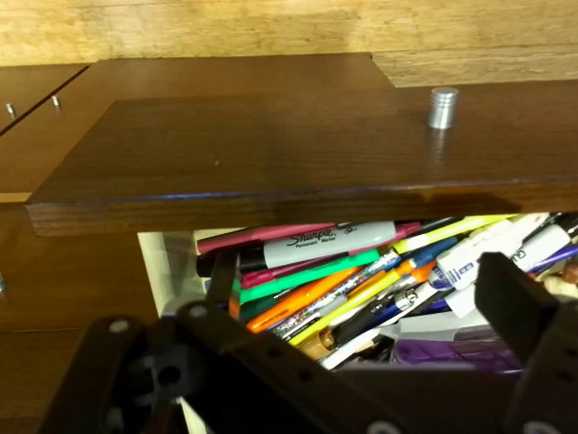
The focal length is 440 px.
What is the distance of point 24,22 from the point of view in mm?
1150

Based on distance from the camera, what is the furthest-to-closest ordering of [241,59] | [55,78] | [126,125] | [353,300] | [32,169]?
[241,59]
[55,78]
[32,169]
[353,300]
[126,125]

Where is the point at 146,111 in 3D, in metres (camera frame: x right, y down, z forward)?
(-0.081, -0.060, 0.249)

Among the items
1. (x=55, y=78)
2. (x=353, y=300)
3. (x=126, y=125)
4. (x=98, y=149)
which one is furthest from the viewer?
(x=55, y=78)

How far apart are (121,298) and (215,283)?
320mm

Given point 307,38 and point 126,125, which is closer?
point 126,125

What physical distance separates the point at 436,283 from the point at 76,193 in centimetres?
24.8

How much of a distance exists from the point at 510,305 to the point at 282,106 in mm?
160

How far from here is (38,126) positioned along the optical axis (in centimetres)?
77.6

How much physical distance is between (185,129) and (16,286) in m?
0.319

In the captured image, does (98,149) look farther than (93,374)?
Yes

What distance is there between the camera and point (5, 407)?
0.318 m

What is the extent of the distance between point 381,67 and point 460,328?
1.131 m

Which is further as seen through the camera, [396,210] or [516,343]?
[396,210]

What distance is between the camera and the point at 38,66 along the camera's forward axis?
3.910ft

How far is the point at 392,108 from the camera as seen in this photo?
247 mm

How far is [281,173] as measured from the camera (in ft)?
0.603

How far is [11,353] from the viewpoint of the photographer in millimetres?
359

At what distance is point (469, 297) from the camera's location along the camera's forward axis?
334mm

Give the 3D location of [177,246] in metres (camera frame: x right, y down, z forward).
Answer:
(-0.066, 0.018, 0.259)

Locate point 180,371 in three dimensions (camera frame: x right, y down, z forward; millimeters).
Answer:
(-29, 41, 115)

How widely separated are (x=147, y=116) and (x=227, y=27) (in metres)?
1.079

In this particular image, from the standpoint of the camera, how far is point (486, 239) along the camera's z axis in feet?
1.062
